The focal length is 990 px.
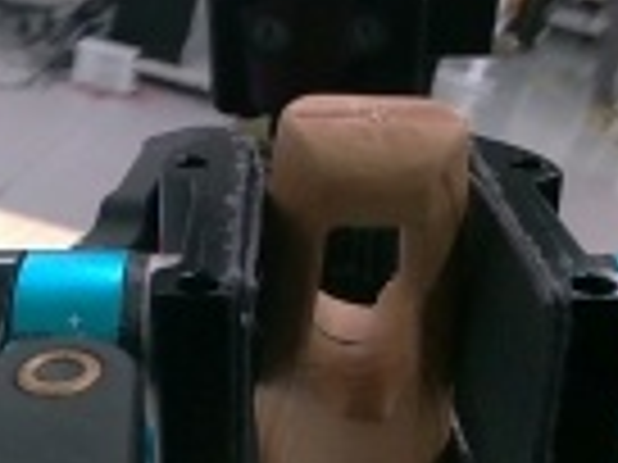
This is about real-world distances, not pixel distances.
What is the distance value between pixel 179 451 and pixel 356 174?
0.096ft

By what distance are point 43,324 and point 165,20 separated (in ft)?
11.578

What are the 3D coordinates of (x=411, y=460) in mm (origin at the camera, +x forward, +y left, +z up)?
(94, -9, -21)

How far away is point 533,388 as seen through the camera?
78 mm

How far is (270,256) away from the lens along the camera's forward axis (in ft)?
0.305

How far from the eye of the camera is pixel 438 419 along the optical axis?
3.76 inches

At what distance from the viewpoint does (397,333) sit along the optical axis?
0.301 ft

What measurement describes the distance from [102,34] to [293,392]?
3.535 meters

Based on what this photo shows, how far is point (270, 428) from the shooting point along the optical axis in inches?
3.67

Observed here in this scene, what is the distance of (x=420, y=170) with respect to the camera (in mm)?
91

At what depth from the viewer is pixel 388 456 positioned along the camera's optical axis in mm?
93

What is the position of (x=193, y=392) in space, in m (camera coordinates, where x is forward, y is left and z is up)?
(0.079, 0.009, -0.013)

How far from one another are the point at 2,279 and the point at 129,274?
0.036 ft

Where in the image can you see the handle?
[356, 306]

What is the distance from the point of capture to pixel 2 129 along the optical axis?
2.694 metres
